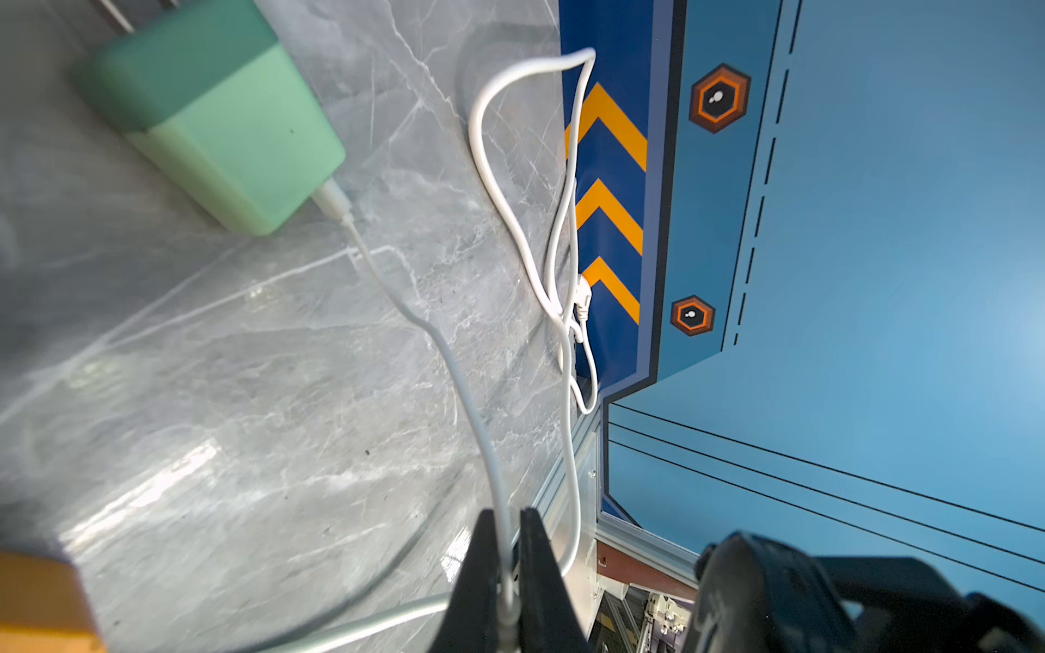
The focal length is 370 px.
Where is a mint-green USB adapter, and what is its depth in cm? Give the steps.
Pixel: (197, 85)
Edge pixels: (154, 163), (294, 64)
Apparent size = √((294 − 154)² + (163 − 64)²) = 171 px
True size ≈ 4.3 cm
Depth = focal length × true size / apparent size = 370 × 4.3 / 171 = 9.3 cm
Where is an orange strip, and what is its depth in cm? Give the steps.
Pixel: (596, 273)
Edge pixels: (590, 265), (639, 321)
Apparent size = √((639 − 590)² + (321 − 265)²) = 74 px
True size ≈ 8.7 cm
Depth = focal length × true size / apparent size = 370 × 8.7 / 74 = 43.5 cm
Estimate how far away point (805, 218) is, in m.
0.319
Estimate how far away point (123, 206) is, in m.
0.098
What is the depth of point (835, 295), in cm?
33.5
